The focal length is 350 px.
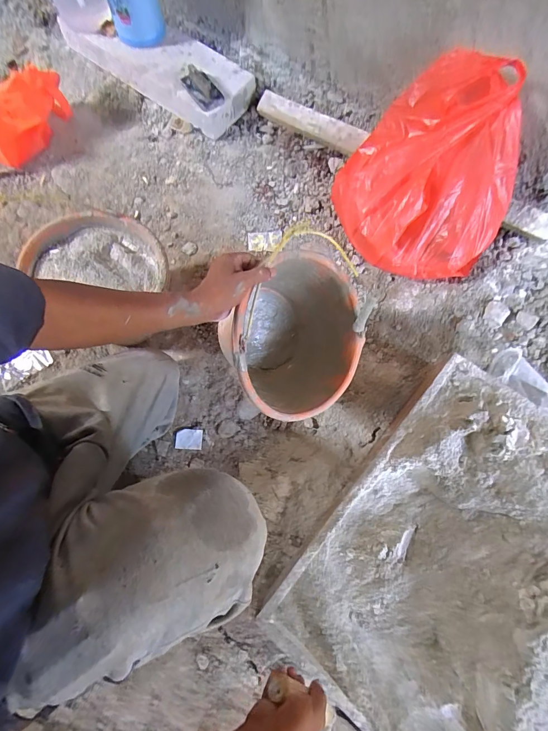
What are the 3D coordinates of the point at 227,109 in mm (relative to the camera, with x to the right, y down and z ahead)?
(-136, -758, 1036)

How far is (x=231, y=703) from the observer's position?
0.63m

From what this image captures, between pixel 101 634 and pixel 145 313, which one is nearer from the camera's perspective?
pixel 101 634

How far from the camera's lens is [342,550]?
64.5cm

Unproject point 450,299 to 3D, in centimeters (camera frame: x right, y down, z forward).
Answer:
(41.2, -15.3, 81.6)

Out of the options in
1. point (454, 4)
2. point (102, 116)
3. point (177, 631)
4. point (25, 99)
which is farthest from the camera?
point (102, 116)

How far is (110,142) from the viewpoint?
1.14 m

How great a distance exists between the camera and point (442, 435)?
636 millimetres

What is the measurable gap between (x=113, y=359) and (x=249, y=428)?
31.9 cm

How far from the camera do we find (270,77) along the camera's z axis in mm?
1146

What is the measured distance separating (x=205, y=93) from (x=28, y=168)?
1.901ft

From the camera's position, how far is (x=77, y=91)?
124.5cm

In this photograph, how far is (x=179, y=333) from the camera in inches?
34.42

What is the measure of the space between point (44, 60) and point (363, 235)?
4.561ft

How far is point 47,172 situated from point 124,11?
0.55m

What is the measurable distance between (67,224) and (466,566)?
103.0 centimetres

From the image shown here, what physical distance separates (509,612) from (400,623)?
174mm

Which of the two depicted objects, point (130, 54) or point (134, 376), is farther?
point (130, 54)

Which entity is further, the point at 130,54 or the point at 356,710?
the point at 130,54

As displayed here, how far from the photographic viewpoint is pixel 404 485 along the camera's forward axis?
67.3cm

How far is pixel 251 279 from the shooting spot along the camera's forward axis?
1.714 ft

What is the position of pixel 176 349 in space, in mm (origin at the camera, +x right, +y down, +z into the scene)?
(-239, -39, 856)

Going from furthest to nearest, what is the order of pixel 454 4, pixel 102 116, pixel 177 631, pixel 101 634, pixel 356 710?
pixel 102 116 → pixel 454 4 → pixel 356 710 → pixel 177 631 → pixel 101 634
